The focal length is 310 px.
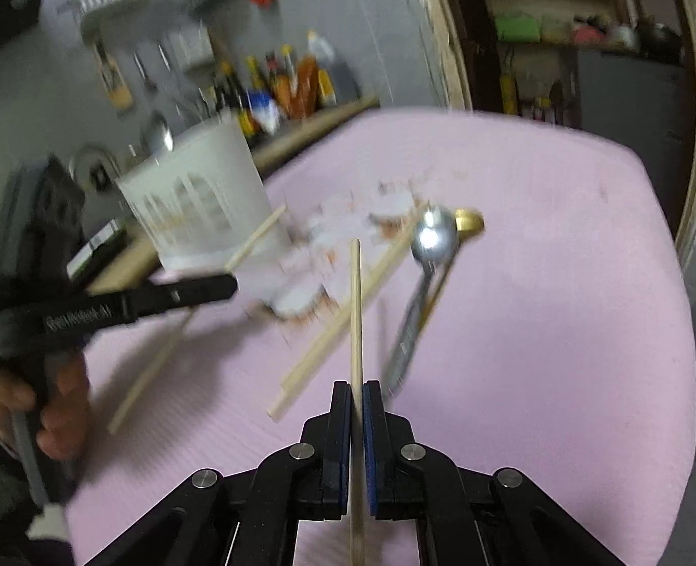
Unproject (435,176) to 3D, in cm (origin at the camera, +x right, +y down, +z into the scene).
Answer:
(8.5, -10.4, 28.5)

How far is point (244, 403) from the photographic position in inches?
6.31

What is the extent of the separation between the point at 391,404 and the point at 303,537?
7.4cm

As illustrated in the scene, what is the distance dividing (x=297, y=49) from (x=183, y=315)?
0.94 m

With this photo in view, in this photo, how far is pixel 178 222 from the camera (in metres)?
0.25

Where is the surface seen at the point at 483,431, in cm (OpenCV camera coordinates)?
(5.7, 6.1, 11.2)

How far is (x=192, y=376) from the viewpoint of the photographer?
0.613ft

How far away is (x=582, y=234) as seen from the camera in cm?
17.2

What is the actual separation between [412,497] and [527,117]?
1.93 meters

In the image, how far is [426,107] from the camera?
0.75 meters

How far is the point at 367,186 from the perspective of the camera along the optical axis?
0.31 metres

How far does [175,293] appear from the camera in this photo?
0.502ft

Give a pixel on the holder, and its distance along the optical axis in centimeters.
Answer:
(197, 198), 22.9 centimeters

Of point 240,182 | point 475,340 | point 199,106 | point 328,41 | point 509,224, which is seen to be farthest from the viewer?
point 199,106

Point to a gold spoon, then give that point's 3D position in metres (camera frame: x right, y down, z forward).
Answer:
(469, 221), at (0.085, -0.044, 0.207)

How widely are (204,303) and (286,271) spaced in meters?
0.08

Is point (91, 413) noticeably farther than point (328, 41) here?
No

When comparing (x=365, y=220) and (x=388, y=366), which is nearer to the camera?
(x=388, y=366)

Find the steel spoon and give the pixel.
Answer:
(434, 236)

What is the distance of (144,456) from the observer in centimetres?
14.6
